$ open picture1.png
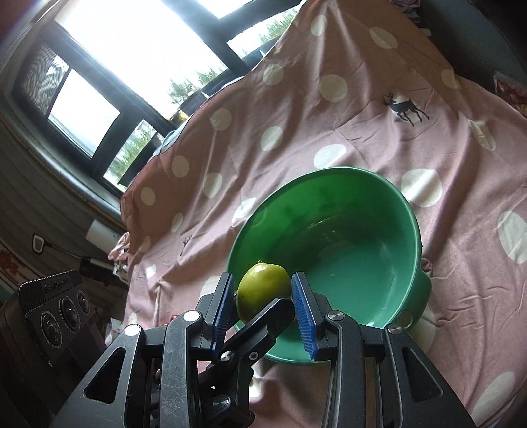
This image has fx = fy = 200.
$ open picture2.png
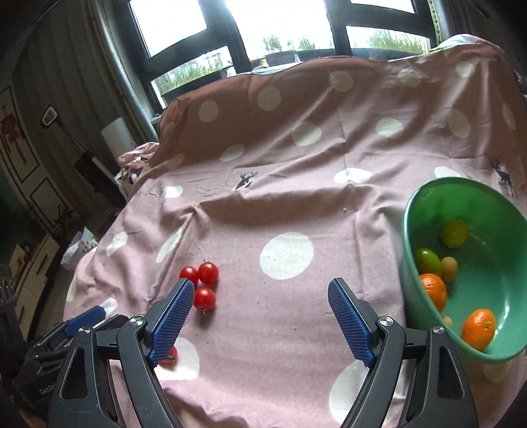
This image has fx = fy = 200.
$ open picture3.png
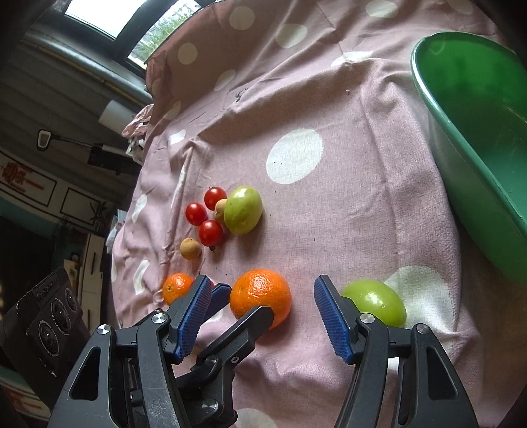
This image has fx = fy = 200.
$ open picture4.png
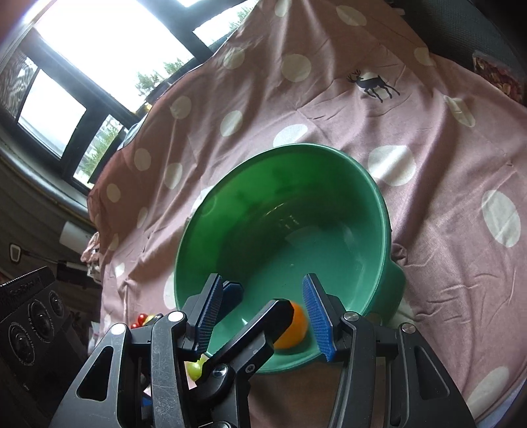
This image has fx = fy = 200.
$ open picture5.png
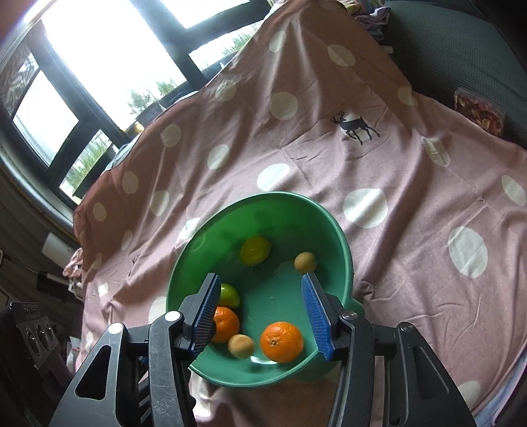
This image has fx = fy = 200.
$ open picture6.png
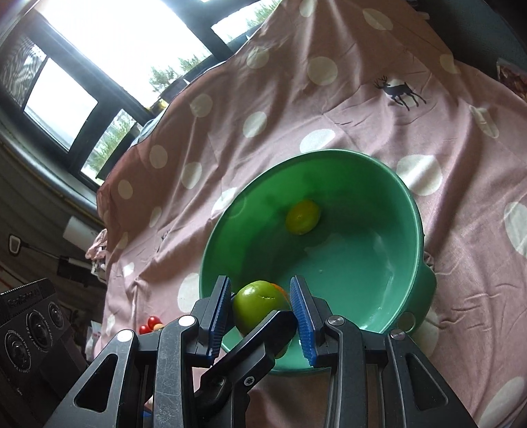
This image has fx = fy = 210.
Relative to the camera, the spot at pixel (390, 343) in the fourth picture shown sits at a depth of 6cm.
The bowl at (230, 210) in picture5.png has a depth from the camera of 25cm.
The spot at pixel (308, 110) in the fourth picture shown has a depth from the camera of 33cm.
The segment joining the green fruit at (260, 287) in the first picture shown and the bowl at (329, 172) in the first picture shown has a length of 16cm.
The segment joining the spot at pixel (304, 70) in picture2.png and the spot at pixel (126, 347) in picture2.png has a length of 59cm.
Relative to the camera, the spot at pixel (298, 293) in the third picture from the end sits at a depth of 19cm.
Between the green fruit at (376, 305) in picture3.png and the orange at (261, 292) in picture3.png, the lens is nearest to the green fruit.
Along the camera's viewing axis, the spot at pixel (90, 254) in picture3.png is 142cm out.
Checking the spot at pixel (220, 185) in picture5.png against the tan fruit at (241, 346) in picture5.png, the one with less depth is the tan fruit at (241, 346) in picture5.png.
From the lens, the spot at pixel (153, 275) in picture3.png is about 25cm away.
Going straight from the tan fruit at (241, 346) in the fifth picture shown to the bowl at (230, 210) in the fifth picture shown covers 16cm.
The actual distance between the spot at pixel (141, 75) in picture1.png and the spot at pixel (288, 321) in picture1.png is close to 141cm.
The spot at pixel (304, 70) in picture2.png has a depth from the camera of 41cm.
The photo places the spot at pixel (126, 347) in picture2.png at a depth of 5cm.
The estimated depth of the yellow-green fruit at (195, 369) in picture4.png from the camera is 18cm.
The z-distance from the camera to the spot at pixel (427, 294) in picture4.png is 12cm.
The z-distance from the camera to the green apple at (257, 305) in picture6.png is 10cm.
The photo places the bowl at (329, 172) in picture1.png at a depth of 21cm.
